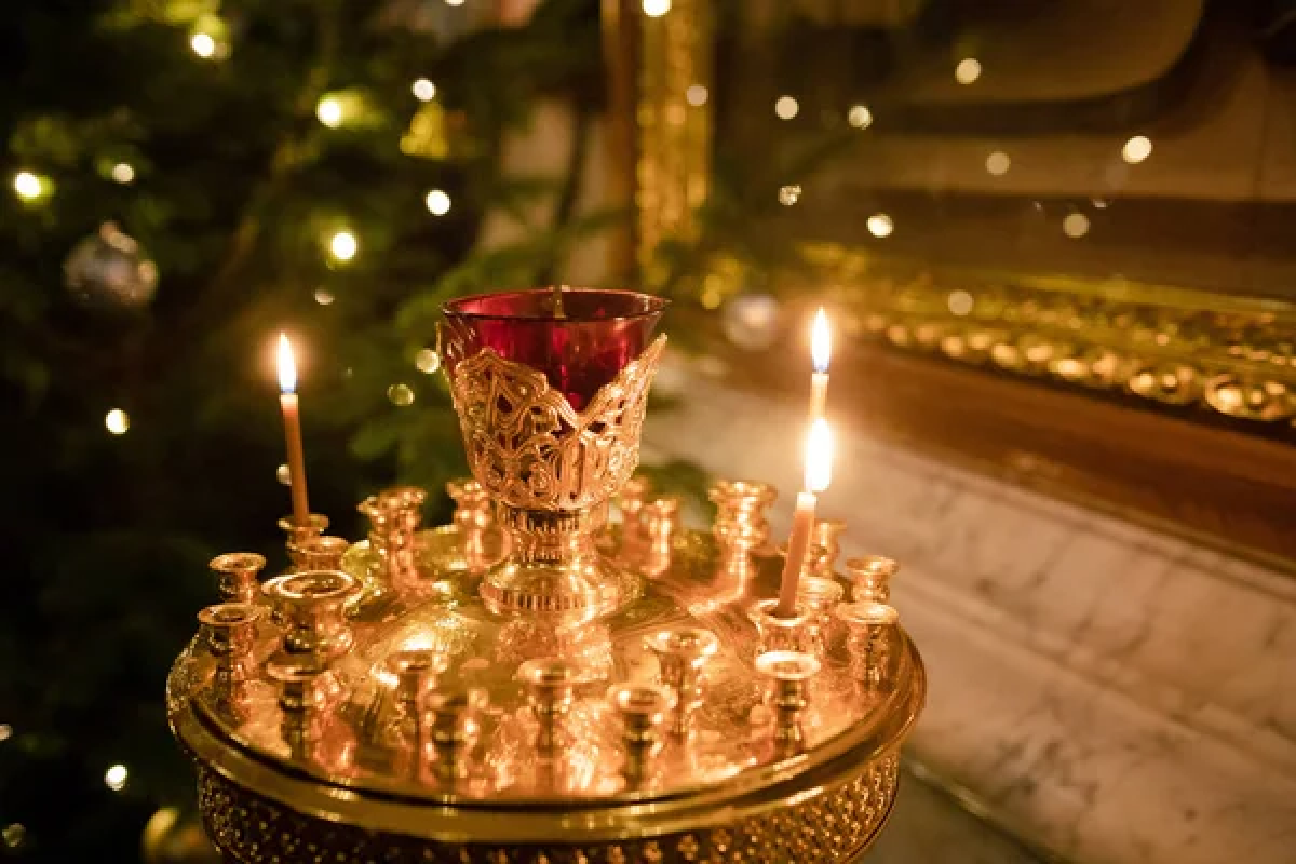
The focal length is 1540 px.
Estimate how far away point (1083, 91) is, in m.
0.930
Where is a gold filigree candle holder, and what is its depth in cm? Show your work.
Location: (549, 437)
Endpoints: (545, 294), (554, 610)
Apparent size = √((554 − 545)² + (610 − 294)²) = 316 px
Actual size ≈ 13.2 cm
Distance from the camera = focal length × actual size ÷ apparent size = 1540 × 13.2 ÷ 316 = 64.3 cm
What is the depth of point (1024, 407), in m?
0.966
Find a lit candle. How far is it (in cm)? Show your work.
Location: (806, 515)
Endpoints: (783, 616), (824, 420)
Apparent size = √((824 − 783)² + (616 − 420)²) = 200 px
Actual size ≈ 8.0 cm
Distance from the camera = focal length × actual size ÷ apparent size = 1540 × 8.0 ÷ 200 = 61.6 cm
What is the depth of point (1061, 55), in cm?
94.3
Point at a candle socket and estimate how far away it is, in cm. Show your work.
Location: (683, 670)
Endpoints: (683, 627), (685, 737)
Apparent size = √((685 − 683)² + (737 − 627)²) = 110 px
Actual size ≈ 4.2 cm
Distance from the camera = focal length × actual size ÷ apparent size = 1540 × 4.2 ÷ 110 = 58.8 cm
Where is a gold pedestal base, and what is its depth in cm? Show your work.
Location: (556, 567)
Endpoints: (489, 569), (636, 577)
Apparent size = √((636 − 489)² + (577 − 569)²) = 147 px
Actual size ≈ 6.6 cm
Distance from the camera = focal length × actual size ÷ apparent size = 1540 × 6.6 ÷ 147 = 69.1 cm
